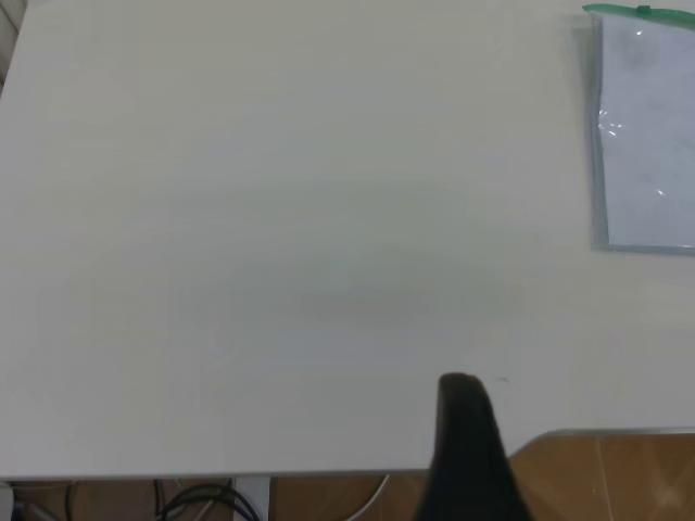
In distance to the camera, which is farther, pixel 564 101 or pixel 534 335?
pixel 564 101

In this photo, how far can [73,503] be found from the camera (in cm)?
116.6

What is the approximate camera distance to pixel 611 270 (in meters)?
0.498

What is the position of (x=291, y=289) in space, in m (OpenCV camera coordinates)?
(-0.047, 0.015, 0.488)

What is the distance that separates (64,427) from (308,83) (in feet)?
1.082

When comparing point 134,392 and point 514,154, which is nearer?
point 134,392

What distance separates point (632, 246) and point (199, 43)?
39.8 cm

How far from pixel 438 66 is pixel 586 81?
0.418 feet

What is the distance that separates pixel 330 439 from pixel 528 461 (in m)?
0.883

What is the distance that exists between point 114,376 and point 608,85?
45.6 cm

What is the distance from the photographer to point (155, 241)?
0.502 m

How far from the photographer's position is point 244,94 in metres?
0.563

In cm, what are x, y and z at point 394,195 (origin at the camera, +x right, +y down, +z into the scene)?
(3.1, -5.7, 52.4)

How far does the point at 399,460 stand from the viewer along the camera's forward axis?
1.430 feet

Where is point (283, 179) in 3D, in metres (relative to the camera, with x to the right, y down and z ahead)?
(-0.056, -0.071, 0.529)

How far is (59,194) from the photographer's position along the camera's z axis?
518mm

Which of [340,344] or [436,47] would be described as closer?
[340,344]

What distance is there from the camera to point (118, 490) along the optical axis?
117.2 cm

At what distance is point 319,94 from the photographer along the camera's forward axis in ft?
1.854

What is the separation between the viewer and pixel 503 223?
0.515 m

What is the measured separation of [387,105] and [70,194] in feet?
0.864
